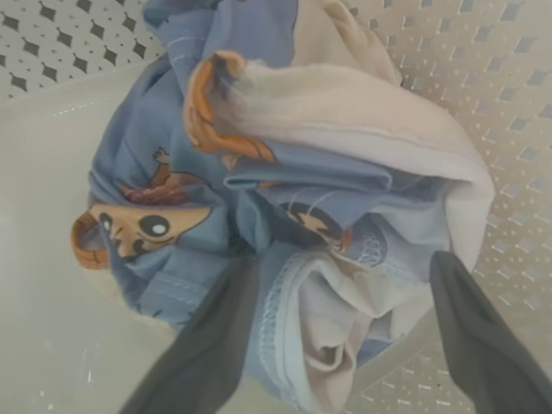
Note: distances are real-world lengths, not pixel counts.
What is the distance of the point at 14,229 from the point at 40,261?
0.017 meters

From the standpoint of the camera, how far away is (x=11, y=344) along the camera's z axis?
0.203m

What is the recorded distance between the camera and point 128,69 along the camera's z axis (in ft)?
0.568

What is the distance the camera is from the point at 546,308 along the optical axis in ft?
0.583

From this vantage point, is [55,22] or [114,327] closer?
[55,22]

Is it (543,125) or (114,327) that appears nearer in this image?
(543,125)

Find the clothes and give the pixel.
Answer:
(287,163)

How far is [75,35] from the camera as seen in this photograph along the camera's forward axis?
0.145m

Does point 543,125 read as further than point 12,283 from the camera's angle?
No

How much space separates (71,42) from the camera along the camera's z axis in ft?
0.480

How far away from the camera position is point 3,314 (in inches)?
8.00

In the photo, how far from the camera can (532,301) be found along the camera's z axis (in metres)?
0.185

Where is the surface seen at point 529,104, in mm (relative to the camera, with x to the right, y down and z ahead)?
(98, -40, 153)

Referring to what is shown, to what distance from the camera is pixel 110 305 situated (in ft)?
0.683

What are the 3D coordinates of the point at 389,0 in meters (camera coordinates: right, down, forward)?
(0.042, -0.077, 0.154)

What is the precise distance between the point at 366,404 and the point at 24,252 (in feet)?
0.561

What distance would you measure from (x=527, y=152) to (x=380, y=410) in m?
0.141

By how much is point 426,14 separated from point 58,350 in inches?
8.12
